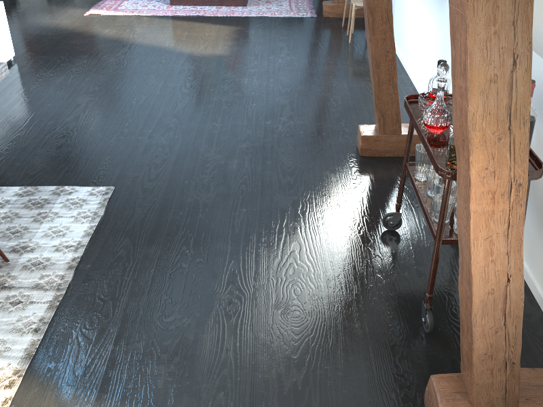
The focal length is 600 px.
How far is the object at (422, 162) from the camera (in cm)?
271.5
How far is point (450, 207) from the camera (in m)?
2.372
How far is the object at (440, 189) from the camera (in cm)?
249.9
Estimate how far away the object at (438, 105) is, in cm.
238.8
